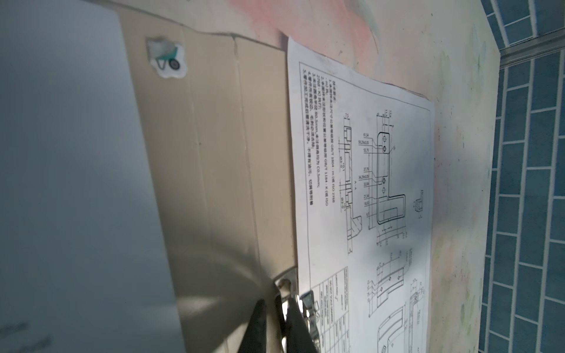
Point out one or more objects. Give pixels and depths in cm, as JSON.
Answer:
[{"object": "folder", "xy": [214, 153], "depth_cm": 8.0}, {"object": "wheelbarrow sticker", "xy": [166, 58], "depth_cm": 6.9}]

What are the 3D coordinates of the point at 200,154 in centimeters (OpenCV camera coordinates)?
(-2.9, -1.3, 7.7)

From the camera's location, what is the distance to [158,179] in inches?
2.71

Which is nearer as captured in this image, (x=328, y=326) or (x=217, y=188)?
(x=217, y=188)

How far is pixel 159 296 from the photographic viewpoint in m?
0.070

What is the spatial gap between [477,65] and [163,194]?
1.716 ft

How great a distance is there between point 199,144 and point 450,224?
1.251 ft

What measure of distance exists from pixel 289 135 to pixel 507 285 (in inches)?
30.44

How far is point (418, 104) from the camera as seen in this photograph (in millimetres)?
205

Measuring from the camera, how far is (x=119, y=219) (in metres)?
0.063

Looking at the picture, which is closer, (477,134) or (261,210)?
(261,210)

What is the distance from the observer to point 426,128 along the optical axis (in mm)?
223

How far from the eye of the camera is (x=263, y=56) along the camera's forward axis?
9.2 centimetres

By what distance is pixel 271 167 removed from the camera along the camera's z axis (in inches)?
3.81

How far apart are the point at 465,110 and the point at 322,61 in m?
0.350

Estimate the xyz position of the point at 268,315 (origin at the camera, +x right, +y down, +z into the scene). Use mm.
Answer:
(-3, 59, 100)

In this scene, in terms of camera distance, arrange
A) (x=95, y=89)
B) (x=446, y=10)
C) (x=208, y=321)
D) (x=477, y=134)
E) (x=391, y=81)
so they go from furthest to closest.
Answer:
(x=477, y=134) > (x=446, y=10) > (x=391, y=81) > (x=208, y=321) > (x=95, y=89)

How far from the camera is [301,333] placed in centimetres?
7.1
